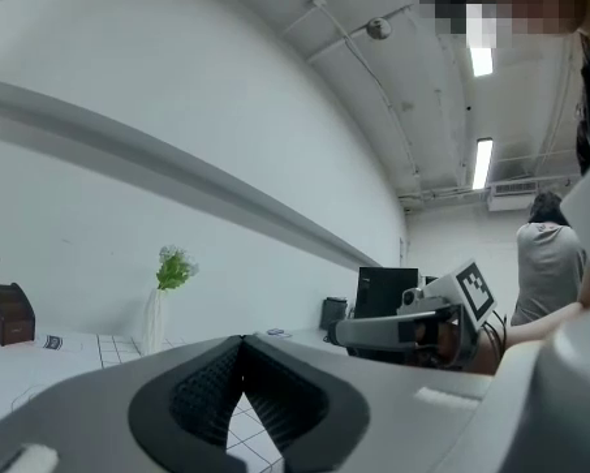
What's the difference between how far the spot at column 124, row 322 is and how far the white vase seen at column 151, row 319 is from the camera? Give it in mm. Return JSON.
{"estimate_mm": 93}

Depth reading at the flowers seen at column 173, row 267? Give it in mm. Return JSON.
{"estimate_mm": 501}

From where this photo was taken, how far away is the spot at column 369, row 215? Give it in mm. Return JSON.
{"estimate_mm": 2313}

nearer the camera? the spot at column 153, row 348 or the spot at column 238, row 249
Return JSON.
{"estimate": "spot at column 153, row 348"}

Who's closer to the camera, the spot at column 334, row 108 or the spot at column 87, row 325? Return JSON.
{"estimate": "spot at column 87, row 325"}

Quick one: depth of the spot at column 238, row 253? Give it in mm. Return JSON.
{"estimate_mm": 1001}

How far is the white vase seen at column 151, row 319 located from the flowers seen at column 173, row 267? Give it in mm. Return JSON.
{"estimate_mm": 170}

